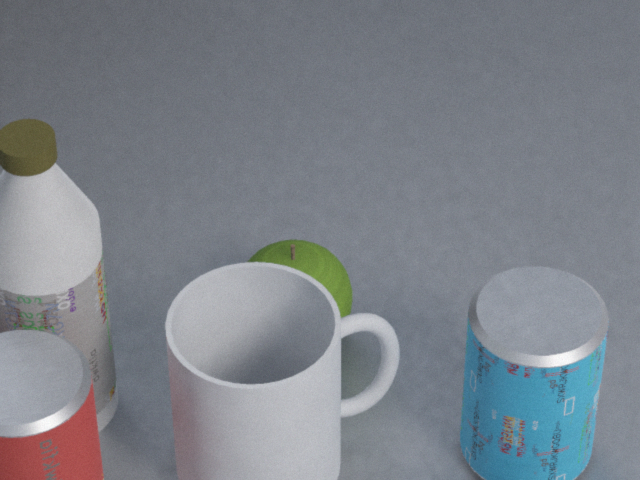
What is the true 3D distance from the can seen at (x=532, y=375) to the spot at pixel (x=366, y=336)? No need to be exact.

7 inches

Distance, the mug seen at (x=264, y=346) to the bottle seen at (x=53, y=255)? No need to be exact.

6 inches

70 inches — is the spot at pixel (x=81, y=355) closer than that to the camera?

Yes

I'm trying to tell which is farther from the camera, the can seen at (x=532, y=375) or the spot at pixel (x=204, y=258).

The spot at pixel (x=204, y=258)

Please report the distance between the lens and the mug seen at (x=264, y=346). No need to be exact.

46 inches

